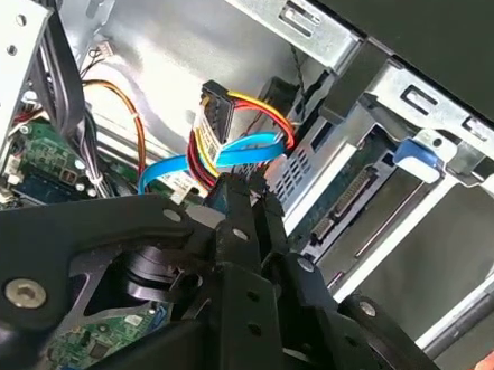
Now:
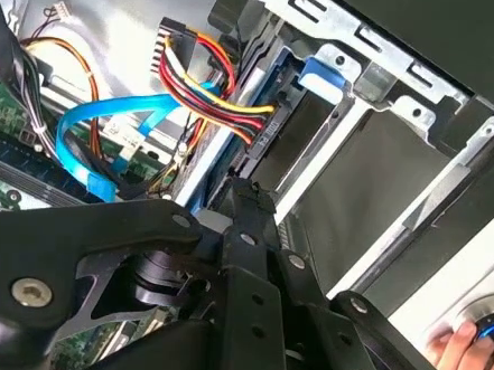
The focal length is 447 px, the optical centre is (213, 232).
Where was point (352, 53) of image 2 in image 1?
[448, 134]
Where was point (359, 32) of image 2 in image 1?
[466, 123]
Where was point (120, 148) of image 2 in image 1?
[171, 192]
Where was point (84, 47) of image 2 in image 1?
[127, 87]
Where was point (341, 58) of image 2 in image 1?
[438, 140]
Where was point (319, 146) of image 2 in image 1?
[404, 217]
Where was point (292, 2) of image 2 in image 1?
[404, 96]
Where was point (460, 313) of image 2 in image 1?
hidden
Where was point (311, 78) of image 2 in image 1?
[410, 160]
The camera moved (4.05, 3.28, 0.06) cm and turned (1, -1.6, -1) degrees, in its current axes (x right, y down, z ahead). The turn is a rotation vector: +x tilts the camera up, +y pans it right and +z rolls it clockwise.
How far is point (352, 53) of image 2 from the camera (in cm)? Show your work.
Same point in image 1: (448, 134)
Lens distortion: small
Without the rotation = (448, 134) rotated by (-1, 1.6, 1) degrees = (465, 145)
Shift in x = 465 - 352 = 113 px
Pixels from centre = 465 - 213 = 252 px
Depth = (focal length · move right - pixels from centre · move ahead) / shift = (447 · 4.05 - 252 · 0.06) / 113 = (1810.35 - 15.12) / 113 = 1795.23 / 113 = 15.9 cm
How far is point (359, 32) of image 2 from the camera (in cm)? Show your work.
Same point in image 1: (466, 123)
Lens distortion: small
Without the rotation = (466, 123) rotated by (-1, 1.6, 1) degrees = (484, 134)
Shift in x = 484 - 359 = 125 px
Pixels from centre = 484 - 213 = 271 px
Depth = (focal length · move right - pixels from centre · move ahead) / shift = (447 · 4.05 - 271 · 0.06) / 125 = (1810.35 - 16.26) / 125 = 1794.09 / 125 = 14.4 cm
